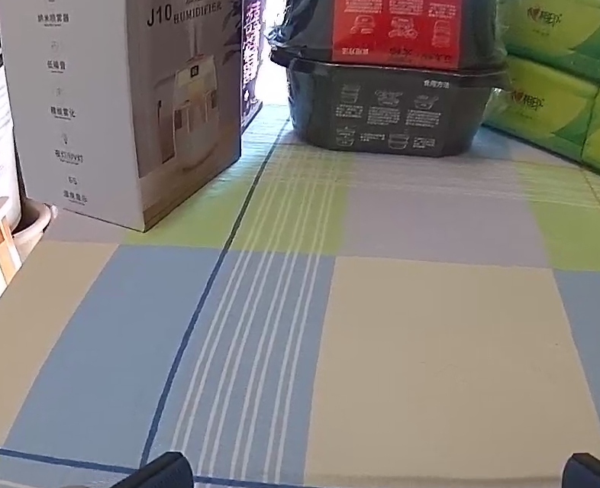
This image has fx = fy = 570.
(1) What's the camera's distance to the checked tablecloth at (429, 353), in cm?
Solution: Around 28.9 cm.
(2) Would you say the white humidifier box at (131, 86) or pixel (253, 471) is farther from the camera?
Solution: The white humidifier box at (131, 86).
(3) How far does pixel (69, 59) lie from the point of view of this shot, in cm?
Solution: Around 33.4 cm.
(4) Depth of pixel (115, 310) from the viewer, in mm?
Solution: Around 317 mm.
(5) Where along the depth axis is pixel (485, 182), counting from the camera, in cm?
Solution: Around 45.4 cm.
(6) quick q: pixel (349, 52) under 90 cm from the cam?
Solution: Yes.
